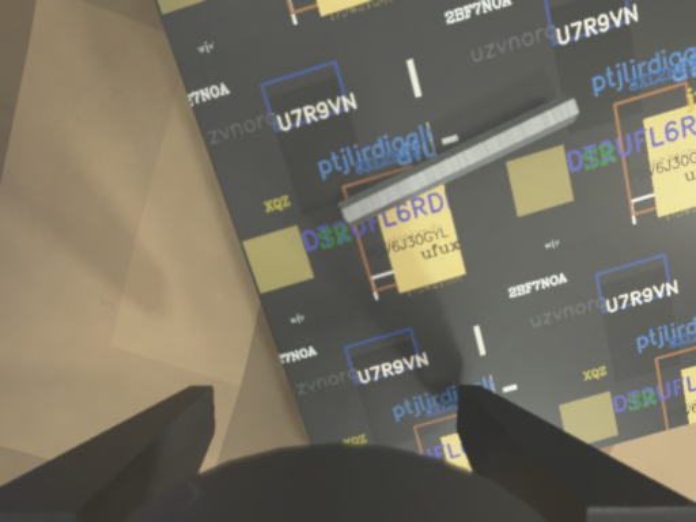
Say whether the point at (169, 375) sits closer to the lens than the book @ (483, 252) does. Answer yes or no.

No.

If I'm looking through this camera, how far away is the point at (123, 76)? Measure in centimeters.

About 13.3 centimeters.

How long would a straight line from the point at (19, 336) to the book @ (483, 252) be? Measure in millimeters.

174 millimeters

